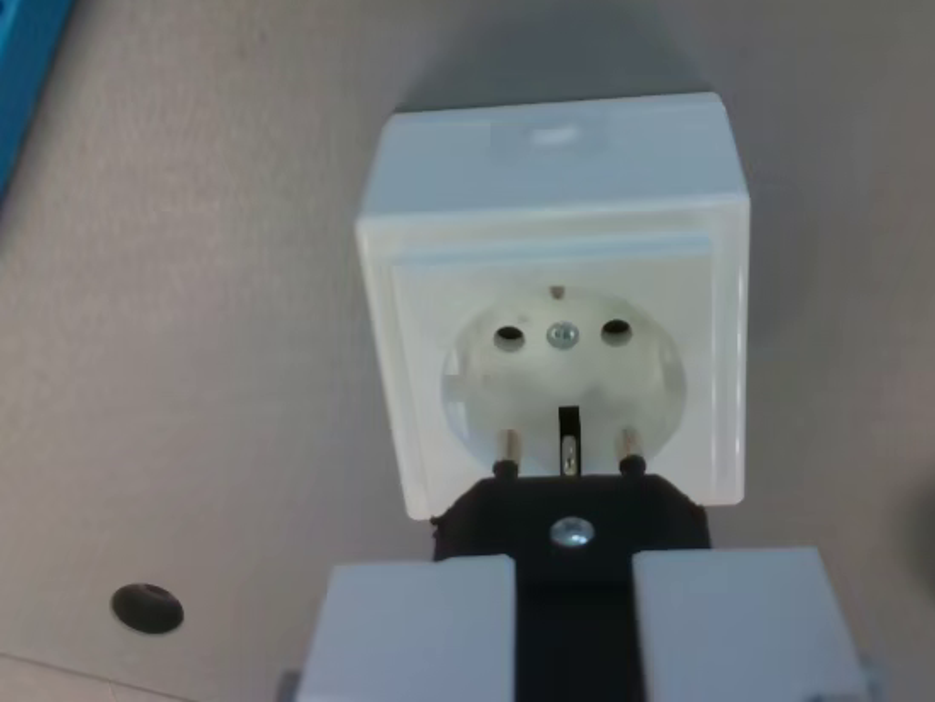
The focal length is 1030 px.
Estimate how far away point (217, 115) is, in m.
0.198
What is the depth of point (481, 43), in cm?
19.1
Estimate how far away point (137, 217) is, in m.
0.209
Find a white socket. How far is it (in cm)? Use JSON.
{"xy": [520, 229], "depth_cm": 15.7}
